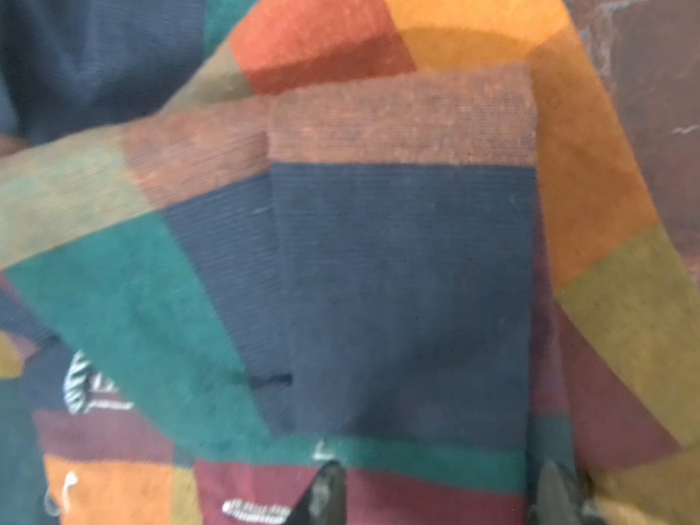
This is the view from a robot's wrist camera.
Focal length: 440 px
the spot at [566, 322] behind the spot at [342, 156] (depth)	22 millimetres.
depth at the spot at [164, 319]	111 millimetres.
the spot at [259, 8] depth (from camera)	104 millimetres.
